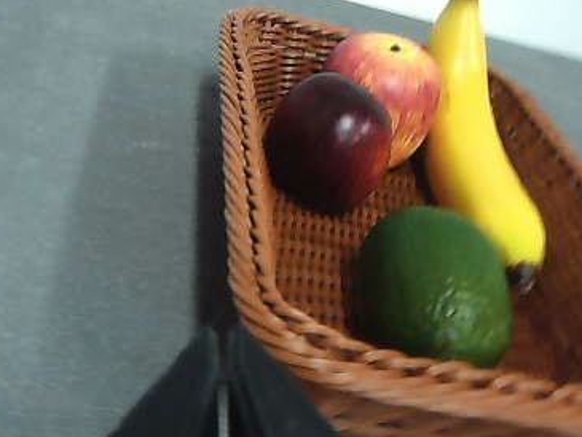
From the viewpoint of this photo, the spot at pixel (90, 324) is 28 cm away.
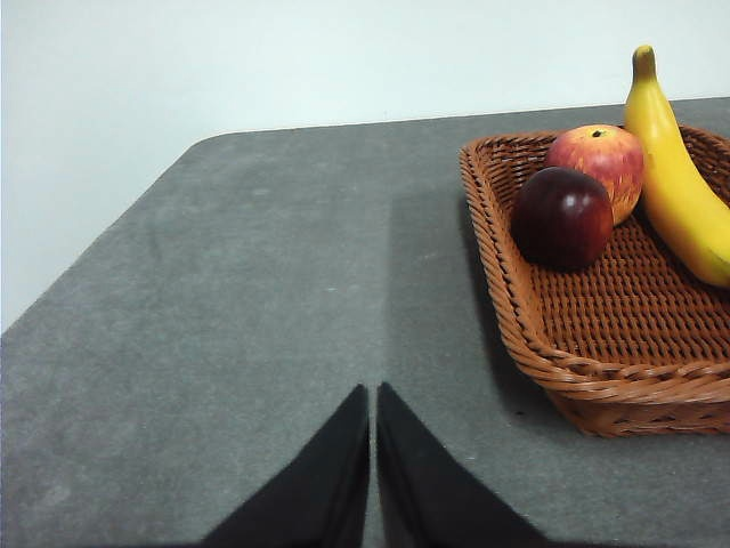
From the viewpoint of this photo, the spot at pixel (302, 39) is 65 cm away.
